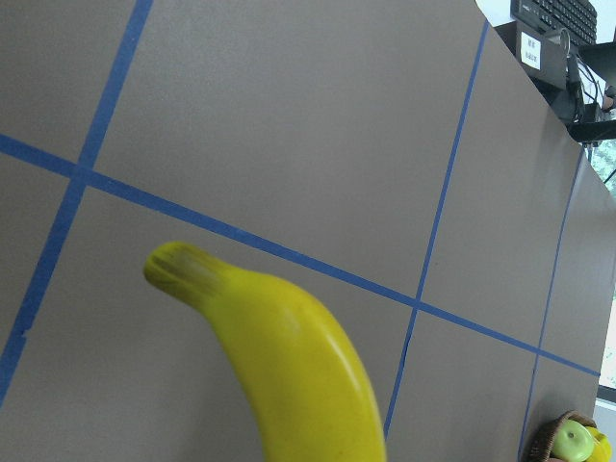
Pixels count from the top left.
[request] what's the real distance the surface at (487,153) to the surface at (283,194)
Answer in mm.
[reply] 366 mm
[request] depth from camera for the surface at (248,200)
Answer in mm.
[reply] 371 mm
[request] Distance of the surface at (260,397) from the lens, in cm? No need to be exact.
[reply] 14 cm
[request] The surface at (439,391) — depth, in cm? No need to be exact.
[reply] 58 cm
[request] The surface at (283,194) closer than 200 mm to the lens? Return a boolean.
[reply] false
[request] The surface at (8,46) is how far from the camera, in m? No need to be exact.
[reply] 0.26 m
